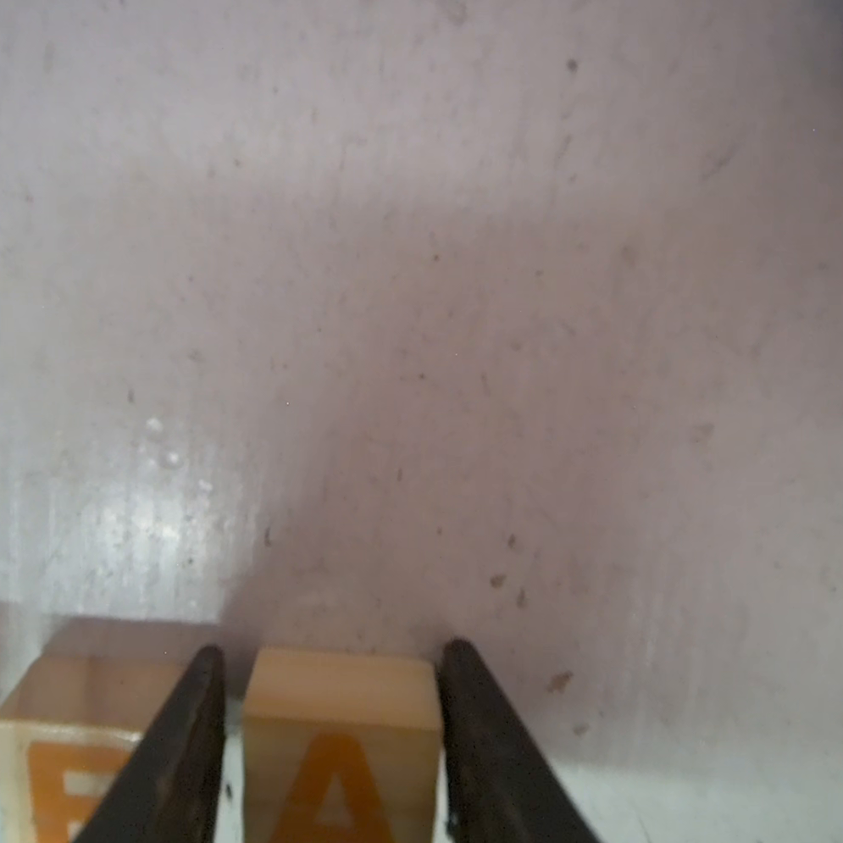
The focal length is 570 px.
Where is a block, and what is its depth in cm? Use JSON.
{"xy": [341, 718], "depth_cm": 8.2}
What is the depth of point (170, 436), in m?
0.093
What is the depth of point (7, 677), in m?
0.103
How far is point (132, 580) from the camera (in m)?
0.098
